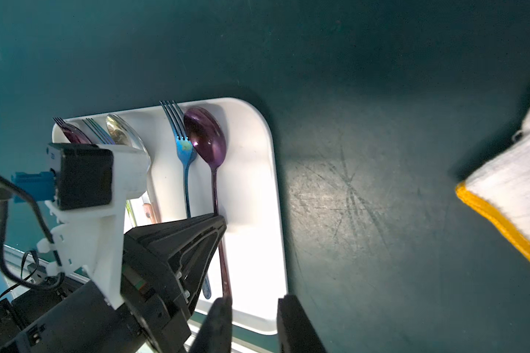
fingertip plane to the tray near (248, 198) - 5.2in
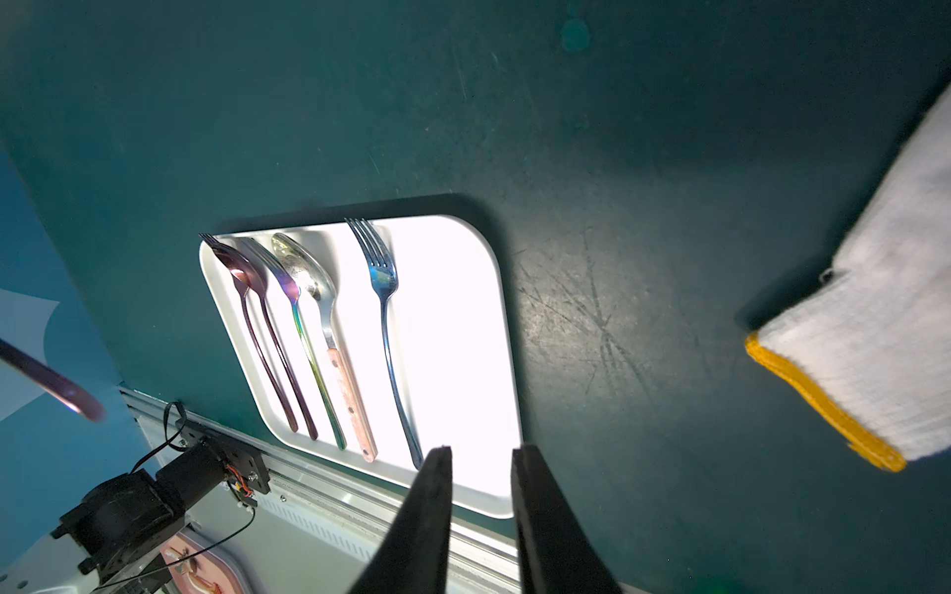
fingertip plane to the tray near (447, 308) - 5.2in
